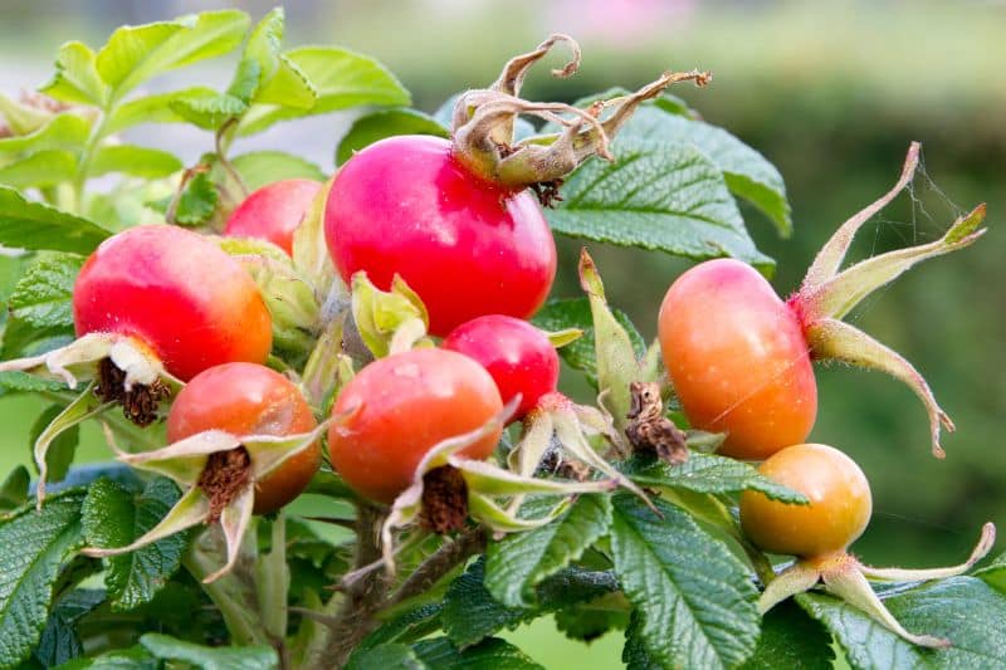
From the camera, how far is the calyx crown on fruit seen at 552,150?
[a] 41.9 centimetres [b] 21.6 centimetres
[b]
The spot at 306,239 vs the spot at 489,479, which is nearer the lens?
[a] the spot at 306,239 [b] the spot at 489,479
[b]
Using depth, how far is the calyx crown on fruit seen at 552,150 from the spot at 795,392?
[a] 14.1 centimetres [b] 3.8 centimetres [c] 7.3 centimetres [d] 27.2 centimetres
[b]
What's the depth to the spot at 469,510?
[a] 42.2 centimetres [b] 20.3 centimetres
[b]
